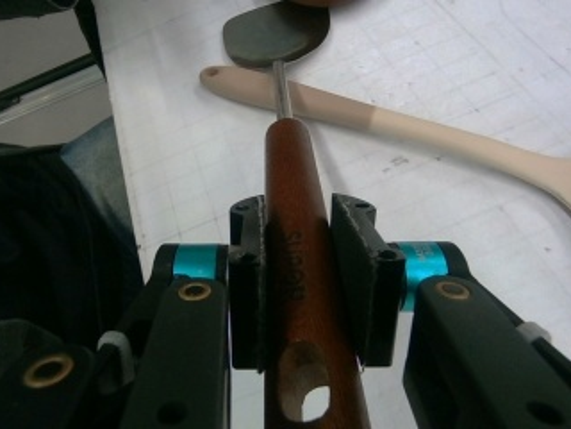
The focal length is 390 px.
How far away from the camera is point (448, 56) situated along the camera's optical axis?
25.6 cm

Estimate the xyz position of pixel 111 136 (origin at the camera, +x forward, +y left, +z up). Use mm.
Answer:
(365, 169, 76)

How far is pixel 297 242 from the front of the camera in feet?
0.342

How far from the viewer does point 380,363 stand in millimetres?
83

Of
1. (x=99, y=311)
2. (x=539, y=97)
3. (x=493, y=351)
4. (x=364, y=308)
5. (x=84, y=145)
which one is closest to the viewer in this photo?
(x=493, y=351)

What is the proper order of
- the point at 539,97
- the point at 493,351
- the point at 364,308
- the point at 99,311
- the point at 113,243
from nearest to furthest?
the point at 493,351
the point at 364,308
the point at 539,97
the point at 99,311
the point at 113,243

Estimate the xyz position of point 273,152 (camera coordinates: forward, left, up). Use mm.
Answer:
(173, 5, 27)

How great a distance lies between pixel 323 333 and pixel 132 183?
21.0 centimetres

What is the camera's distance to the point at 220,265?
0.080 meters

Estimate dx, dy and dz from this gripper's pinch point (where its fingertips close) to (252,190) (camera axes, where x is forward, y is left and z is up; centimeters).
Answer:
(12.3, 2.2, 2.1)

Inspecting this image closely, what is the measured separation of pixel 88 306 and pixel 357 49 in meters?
0.269

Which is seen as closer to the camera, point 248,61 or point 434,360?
point 434,360

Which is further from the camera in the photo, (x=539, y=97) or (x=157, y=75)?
(x=157, y=75)

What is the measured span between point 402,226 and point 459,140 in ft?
0.176

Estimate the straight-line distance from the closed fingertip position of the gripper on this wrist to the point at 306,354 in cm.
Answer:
4.0

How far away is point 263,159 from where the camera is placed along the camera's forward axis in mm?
244

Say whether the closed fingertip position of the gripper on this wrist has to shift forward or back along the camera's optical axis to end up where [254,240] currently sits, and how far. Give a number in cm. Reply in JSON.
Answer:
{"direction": "back", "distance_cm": 2.9}

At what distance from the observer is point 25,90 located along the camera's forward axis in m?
1.361

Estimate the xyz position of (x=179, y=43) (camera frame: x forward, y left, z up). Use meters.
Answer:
(0.311, 0.087, 0.140)

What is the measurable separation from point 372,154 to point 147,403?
0.677 ft

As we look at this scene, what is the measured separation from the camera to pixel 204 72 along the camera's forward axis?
27.2 centimetres

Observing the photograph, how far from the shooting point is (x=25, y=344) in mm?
238

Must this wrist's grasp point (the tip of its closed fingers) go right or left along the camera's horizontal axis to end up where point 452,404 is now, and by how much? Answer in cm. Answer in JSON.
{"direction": "right", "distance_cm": 2.5}

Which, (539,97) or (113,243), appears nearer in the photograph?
(539,97)

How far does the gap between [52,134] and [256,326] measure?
4.725 ft

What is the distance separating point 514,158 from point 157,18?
298 millimetres

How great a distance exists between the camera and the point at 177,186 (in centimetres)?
24.7
